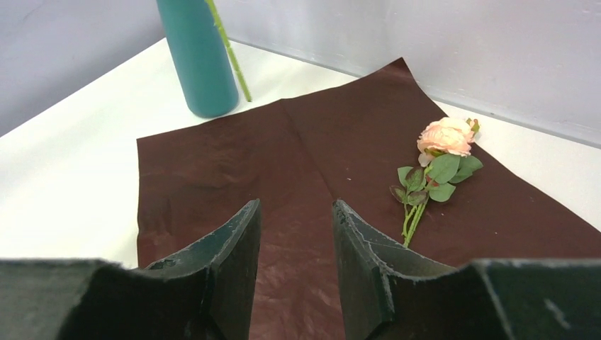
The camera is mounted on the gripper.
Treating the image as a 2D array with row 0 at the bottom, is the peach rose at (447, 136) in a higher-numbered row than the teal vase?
No

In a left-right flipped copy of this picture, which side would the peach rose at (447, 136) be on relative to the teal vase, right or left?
Left

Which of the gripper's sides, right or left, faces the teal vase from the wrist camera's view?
Left

